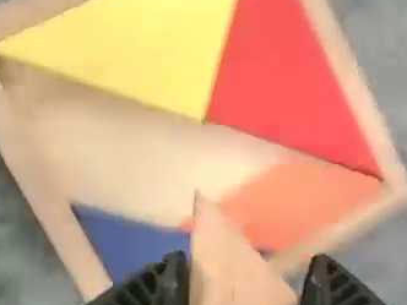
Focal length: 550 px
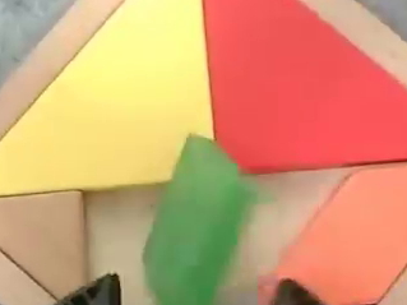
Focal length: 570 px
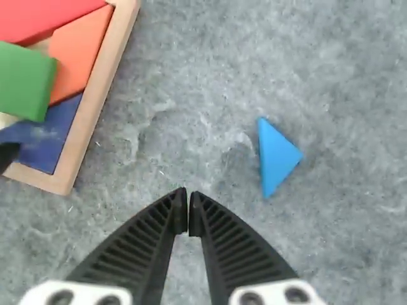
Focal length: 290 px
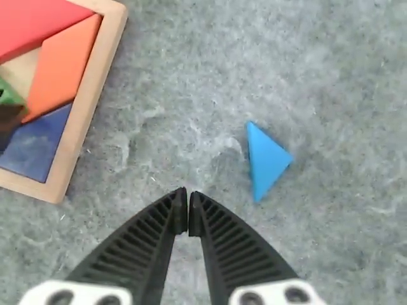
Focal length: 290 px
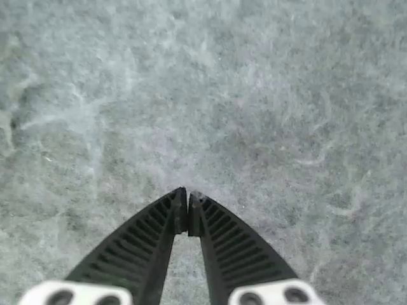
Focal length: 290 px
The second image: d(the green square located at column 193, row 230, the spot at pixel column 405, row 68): 0.076 meters
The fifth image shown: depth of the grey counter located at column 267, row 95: 0.157 meters
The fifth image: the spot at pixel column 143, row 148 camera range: 0.157 meters
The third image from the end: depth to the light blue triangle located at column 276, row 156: 0.169 meters
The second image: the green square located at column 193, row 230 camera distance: 0.122 meters
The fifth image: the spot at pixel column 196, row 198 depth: 0.124 meters
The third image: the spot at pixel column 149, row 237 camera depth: 0.096 meters
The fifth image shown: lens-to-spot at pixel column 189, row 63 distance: 0.151 meters
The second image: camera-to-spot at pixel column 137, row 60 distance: 0.153 meters
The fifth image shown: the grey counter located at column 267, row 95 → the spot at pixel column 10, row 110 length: 0.136 meters
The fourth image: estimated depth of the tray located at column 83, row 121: 0.165 meters
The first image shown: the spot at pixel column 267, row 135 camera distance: 0.190 meters
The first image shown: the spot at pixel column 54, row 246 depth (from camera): 0.184 meters
